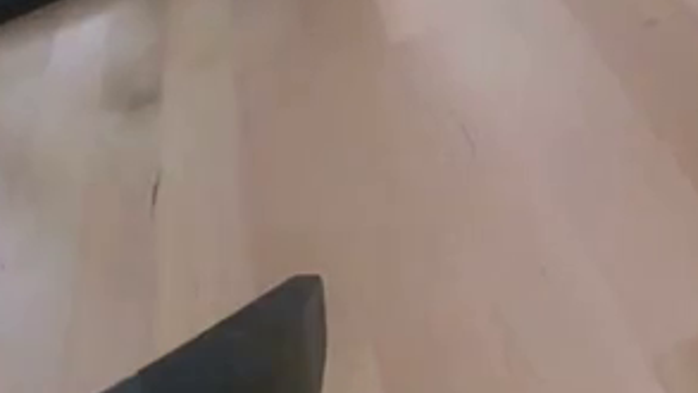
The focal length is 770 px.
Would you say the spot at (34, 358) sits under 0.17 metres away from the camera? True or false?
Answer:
False.
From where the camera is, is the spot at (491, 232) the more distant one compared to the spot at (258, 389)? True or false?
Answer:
True.
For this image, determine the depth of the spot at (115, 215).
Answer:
I'd say 0.434 metres.
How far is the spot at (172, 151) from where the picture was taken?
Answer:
Approximately 0.452 metres.
